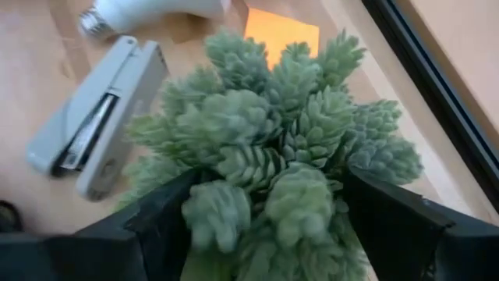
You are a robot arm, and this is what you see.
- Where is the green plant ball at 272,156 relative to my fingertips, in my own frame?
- Left: 0.2 centimeters, up: 1.5 centimeters, back: 0.5 centimeters
